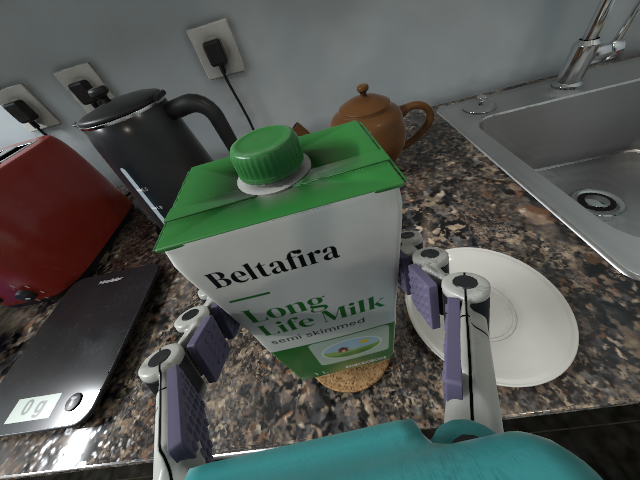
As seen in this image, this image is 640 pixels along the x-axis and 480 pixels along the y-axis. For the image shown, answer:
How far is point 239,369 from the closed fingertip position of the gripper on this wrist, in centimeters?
20.2

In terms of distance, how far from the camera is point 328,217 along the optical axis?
81 mm

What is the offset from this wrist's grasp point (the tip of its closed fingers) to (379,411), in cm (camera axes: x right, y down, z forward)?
(6.1, 14.4, 7.1)

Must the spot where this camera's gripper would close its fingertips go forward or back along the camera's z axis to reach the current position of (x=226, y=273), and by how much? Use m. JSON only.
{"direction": "back", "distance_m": 0.057}

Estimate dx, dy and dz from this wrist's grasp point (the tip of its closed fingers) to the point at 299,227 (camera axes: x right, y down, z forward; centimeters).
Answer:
(-0.2, -2.1, -6.7)

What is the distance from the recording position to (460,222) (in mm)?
342

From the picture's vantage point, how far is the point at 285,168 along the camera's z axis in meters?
0.084

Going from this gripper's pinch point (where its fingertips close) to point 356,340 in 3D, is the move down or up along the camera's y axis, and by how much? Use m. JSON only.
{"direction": "down", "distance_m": 0.053}

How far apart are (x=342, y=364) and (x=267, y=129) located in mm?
188

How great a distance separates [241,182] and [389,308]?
0.106 meters

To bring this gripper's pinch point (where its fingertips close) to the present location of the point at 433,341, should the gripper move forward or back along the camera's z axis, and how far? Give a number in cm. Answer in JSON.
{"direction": "forward", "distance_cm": 8.3}

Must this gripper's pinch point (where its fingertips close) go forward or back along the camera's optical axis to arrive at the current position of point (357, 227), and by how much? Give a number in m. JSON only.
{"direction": "back", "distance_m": 0.063}

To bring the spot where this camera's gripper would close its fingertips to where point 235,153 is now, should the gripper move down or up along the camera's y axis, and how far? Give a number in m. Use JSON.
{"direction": "up", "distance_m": 0.047}

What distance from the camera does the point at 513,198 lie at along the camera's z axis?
350 millimetres

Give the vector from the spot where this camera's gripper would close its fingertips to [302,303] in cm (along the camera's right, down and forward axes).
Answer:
(-0.4, 1.5, -3.3)

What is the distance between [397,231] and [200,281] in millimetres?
80

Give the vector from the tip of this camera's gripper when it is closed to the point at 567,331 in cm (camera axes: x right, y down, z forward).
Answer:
(23.1, 6.7, 6.5)

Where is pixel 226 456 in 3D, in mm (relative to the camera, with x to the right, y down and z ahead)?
(-120, 279, 301)

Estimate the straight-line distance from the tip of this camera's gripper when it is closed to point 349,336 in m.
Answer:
0.054

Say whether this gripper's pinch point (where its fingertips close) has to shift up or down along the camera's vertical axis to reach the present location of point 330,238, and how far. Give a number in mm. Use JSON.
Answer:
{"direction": "up", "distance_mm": 17}
